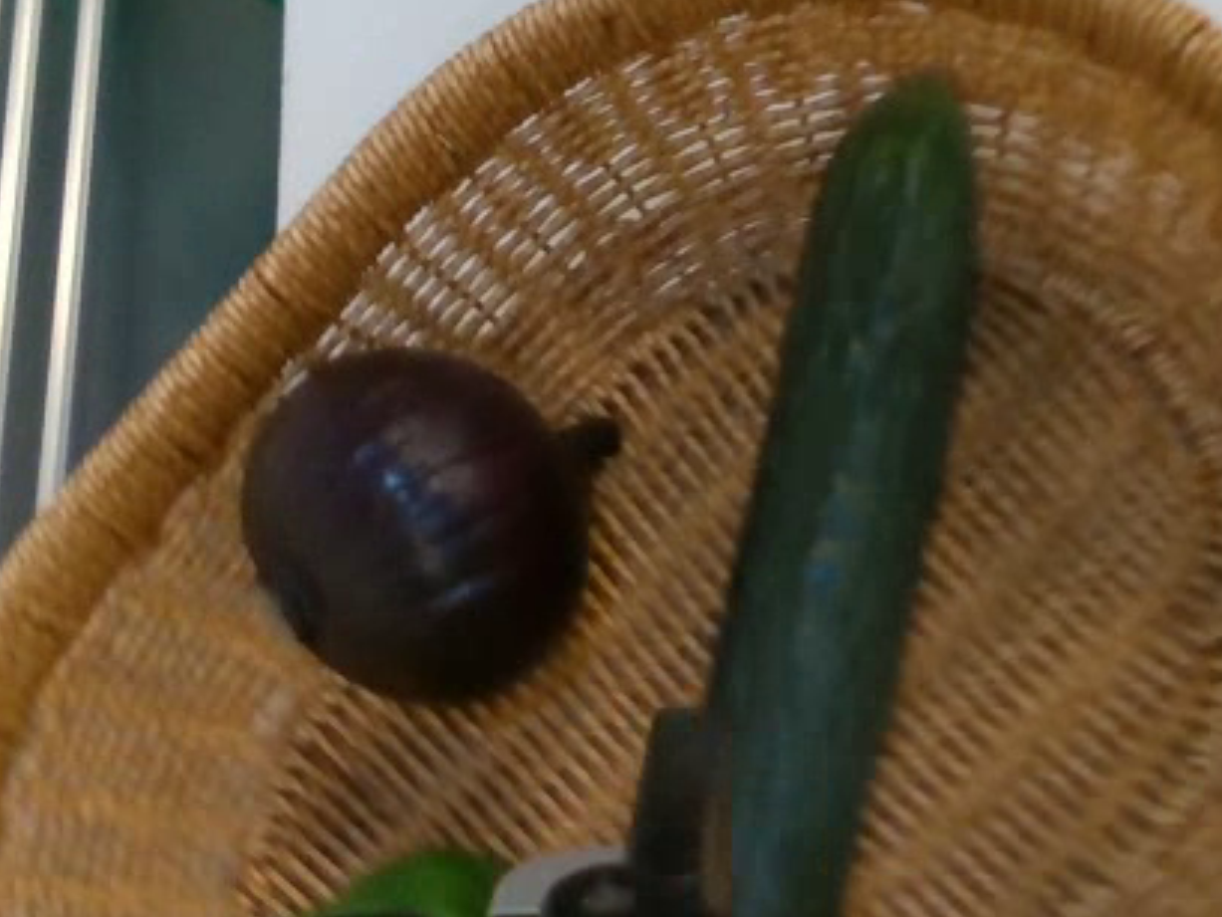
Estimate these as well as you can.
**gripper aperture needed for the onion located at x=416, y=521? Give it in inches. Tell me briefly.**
The width of the onion located at x=416, y=521 is 3.0 inches.

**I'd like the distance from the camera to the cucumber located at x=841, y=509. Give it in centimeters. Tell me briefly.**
The depth of the cucumber located at x=841, y=509 is 36.3 centimeters.

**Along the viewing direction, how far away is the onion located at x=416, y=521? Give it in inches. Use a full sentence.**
From the lens, the onion located at x=416, y=521 is about 14.6 inches away.

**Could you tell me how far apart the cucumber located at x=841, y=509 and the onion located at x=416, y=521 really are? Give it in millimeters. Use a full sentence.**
The segment joining the cucumber located at x=841, y=509 and the onion located at x=416, y=521 has a length of 87 millimeters.

